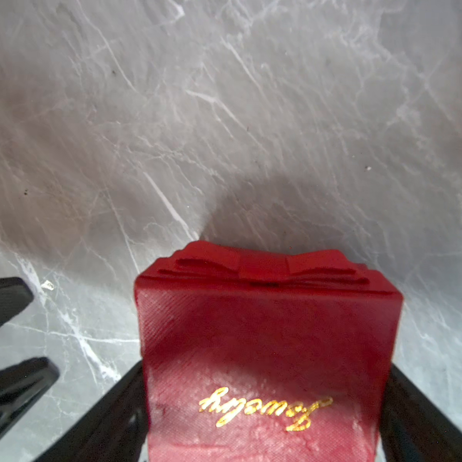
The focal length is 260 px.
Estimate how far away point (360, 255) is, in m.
0.121
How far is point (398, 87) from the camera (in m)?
0.103
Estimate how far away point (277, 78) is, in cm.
10.8
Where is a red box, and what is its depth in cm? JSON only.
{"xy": [267, 332], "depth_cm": 8.2}
